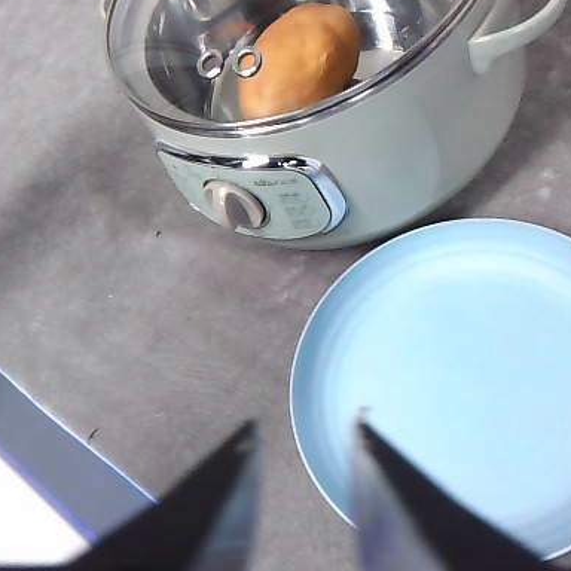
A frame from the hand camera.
If the lid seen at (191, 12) gets towed away from the middle of the image, which side goes last, right or left? Right.
Spin the picture a full turn in its own plane. Which side of the lid is the tan potato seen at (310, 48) on then, right or left? Right.
If the plate seen at (494, 345) is the target, which direction of camera turn would correct the aim, right or left? Right.
